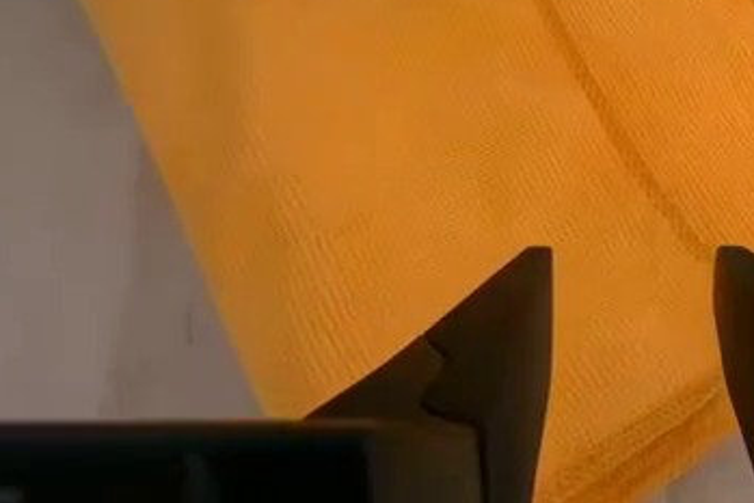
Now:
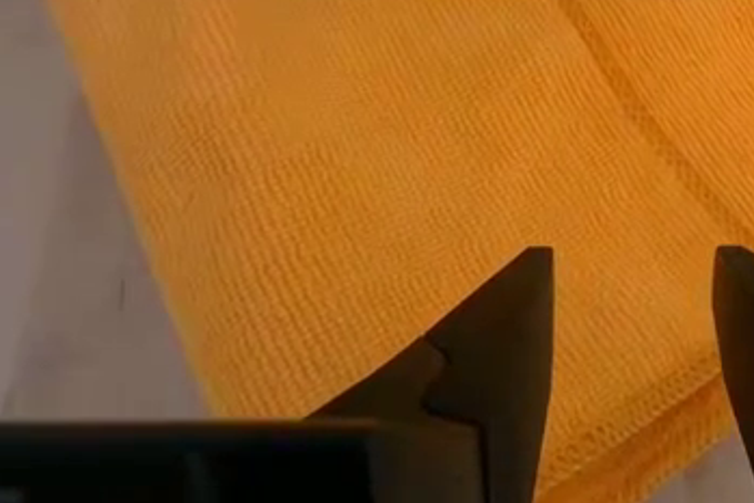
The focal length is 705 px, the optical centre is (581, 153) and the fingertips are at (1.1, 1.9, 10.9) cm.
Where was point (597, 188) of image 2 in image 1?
[599, 236]
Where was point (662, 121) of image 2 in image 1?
[659, 175]
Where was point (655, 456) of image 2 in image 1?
[645, 472]
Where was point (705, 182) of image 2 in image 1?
[695, 233]
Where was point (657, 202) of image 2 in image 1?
[652, 250]
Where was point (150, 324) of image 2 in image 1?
[215, 350]
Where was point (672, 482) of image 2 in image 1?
[658, 498]
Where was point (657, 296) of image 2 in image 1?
[652, 334]
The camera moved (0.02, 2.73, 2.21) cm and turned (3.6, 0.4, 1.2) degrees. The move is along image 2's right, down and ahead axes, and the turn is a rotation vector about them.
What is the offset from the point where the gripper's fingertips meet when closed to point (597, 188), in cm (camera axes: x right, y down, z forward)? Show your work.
In image 1: (599, 236)
Lens distortion: small
Without the rotation = (599, 236) rotated by (-3.6, -0.4, -1.2) degrees = (596, 281)
Disparity in y = 281 - 188 = 93 px
Pixels from centre = 281 - 153 = 128 px
Depth = (focal length × move down - pixels from centre × move ahead) / disparity = (705 × 2.73 - 128 × 2.21) / 93 = (1924.65 - 282.88) / 93 = 1641.77 / 93 = 17.7 cm
Right of the camera = (x - centre x) × depth / focal length = (597 - 581) × 17.7 / 705 = 0.4 cm
Down from the camera = (y - centre y) × depth / focal length = (188 - 153) × 17.7 / 705 = 0.9 cm
From the fingertips = (right, down, depth) - fingertips = (0.4, 0.9, 17.7) - (1.1, 1.9, 10.9) = (-0.7, -1.0, 6.8) cm
Would closing now pinch that exact spot? no
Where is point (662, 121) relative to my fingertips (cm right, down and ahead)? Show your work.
In image 1: (659, 175)
Lens distortion: small
Without the rotation = (659, 175) rotated by (-3.6, -0.4, -1.2) degrees = (655, 218)
Disparity in y = 218 - 121 = 97 px
Pixels from centre = 218 - 153 = 65 px
Depth = (focal length × move down - pixels from centre × move ahead) / disparity = (705 × 2.73 - 65 × 2.21) / 97 = (1924.65 - 143.65) / 97 = 1781 / 97 = 18.4 cm
Right of the camera = (x - centre x) × depth / focal length = (662 - 581) × 18.4 / 705 = 2.1 cm
Down from the camera = (y - centre y) × depth / focal length = (121 - 153) × 18.4 / 705 = -0.8 cm
From the fingertips = (right, down, depth) - fingertips = (2.1, -0.8, 18.4) - (1.1, 1.9, 10.9) = (1.0, -2.7, 7.5) cm
Would closing now pinch that exact spot? no
